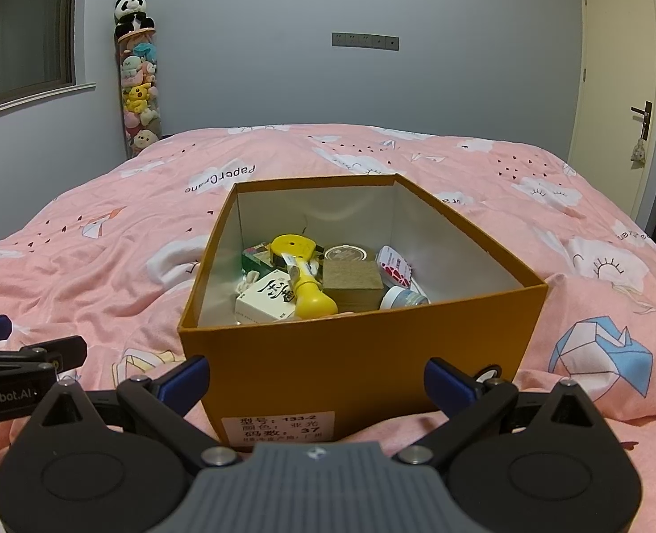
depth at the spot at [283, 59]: 6 ft
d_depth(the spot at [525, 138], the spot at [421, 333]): 6 ft
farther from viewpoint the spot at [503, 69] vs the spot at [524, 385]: the spot at [503, 69]
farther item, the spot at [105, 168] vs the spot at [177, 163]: the spot at [105, 168]
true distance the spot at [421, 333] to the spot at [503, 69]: 8 ft
